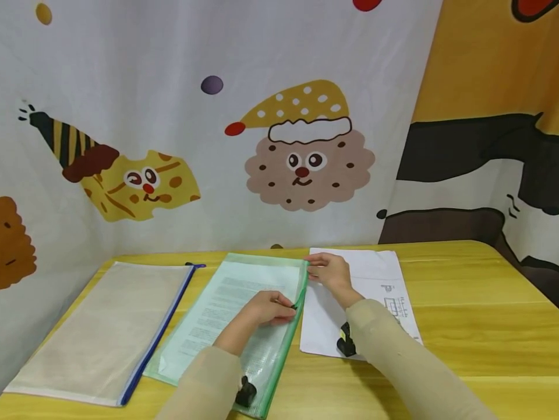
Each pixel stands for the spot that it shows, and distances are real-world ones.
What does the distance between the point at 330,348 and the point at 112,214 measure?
576 mm

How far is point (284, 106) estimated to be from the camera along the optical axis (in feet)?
1.606

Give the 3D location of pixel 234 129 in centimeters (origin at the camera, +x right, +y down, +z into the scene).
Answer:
(-8.6, -16.9, 51.5)

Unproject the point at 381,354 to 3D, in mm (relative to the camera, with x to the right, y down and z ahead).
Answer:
(141, 220, 385)

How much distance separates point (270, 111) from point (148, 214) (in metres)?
0.398

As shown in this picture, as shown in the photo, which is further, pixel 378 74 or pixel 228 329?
pixel 378 74

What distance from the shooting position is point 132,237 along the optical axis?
69.7 cm

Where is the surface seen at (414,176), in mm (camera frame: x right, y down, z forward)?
(294, -80, 612)

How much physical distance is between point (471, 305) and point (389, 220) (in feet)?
0.811

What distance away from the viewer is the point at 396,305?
22.51 inches

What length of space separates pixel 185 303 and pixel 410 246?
1.874 ft

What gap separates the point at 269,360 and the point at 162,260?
440mm

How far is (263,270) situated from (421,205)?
1.361 ft

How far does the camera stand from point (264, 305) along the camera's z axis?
1.566 feet

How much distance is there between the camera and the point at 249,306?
1.531 feet

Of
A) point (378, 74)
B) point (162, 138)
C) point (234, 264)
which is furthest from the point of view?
point (234, 264)

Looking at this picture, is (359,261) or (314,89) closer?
(314,89)

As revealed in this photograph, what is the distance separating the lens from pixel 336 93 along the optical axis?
1.582 feet

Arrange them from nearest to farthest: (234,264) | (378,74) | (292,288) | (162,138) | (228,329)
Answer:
(228,329) < (378,74) < (162,138) < (292,288) < (234,264)

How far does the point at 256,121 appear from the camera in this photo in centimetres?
50.3

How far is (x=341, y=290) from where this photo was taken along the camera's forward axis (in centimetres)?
49.4

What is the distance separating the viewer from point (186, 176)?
1.901 feet
